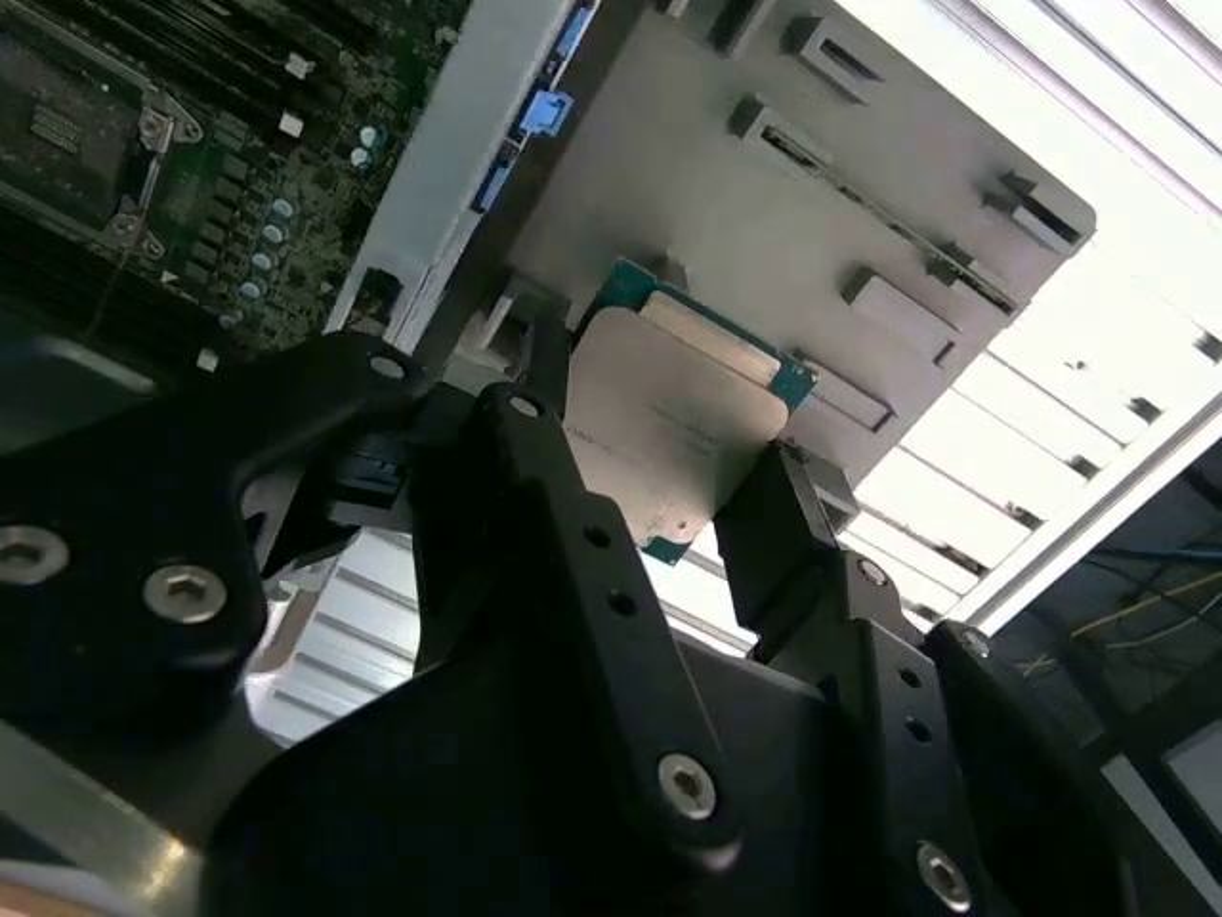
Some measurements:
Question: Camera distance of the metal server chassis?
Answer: Close to 6.8 cm.

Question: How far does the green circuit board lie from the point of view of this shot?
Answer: It's 30.7 cm away.

